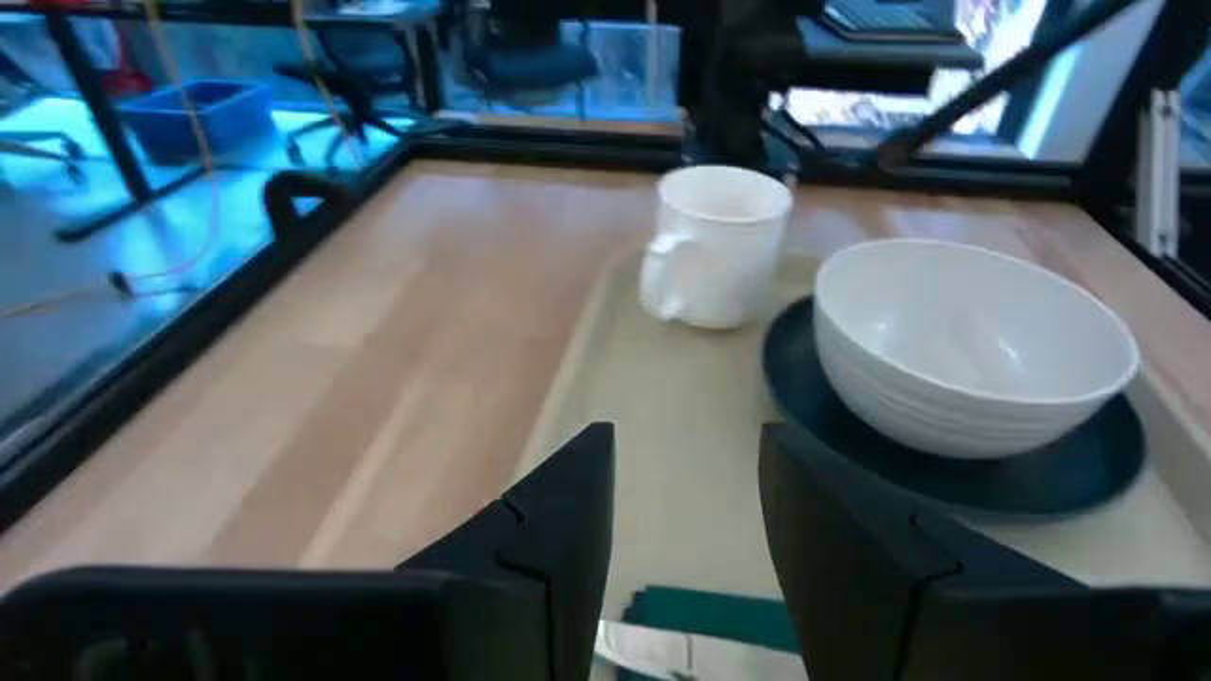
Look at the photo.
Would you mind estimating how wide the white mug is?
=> My estimate is 8.1 cm.
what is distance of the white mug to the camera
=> Looks like 38.0 cm.
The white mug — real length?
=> Roughly 11.6 cm.
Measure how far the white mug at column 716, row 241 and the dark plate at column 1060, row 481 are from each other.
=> It's about 22.1 cm.
